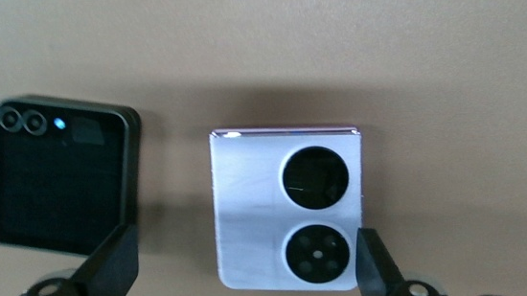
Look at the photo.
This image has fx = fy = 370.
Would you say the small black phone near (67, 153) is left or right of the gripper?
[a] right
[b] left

b

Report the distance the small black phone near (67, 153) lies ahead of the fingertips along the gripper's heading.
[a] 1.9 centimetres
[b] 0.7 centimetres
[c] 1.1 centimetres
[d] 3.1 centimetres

d

